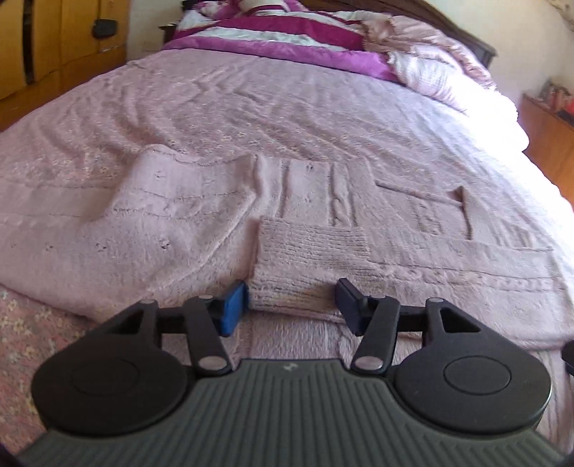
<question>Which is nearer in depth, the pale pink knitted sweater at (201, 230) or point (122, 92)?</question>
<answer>The pale pink knitted sweater at (201, 230), by the look of it.</answer>
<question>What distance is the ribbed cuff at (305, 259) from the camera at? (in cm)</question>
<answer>17.1 cm or so.</answer>
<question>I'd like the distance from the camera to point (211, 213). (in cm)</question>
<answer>Close to 19.8 cm.</answer>
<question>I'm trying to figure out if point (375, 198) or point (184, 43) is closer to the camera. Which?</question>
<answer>I'd say point (375, 198).</answer>
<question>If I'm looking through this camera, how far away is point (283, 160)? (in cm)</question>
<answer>26.3 cm, roughly.</answer>
